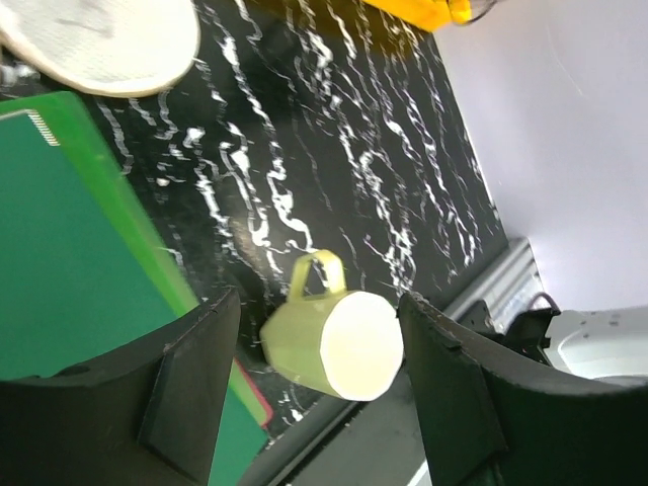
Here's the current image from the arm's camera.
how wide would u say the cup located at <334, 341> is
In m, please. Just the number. 0.109
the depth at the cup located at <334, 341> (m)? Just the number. 0.285
